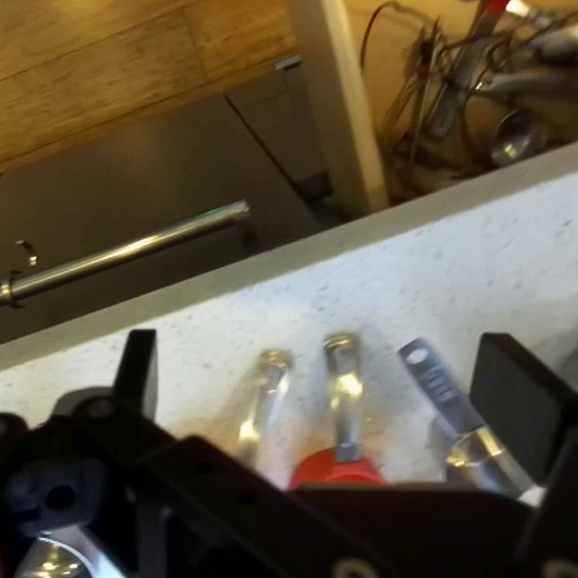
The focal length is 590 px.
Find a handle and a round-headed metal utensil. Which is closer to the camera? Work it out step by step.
Handle: pixel (341, 348), depth ≈ 32.5 cm
Round-headed metal utensil: pixel (519, 137), depth ≈ 42.8 cm
Comparison: 32.5 < 42.8
Closer to the camera: handle
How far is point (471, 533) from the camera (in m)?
0.087
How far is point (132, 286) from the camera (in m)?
0.369
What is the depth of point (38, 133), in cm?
119.7
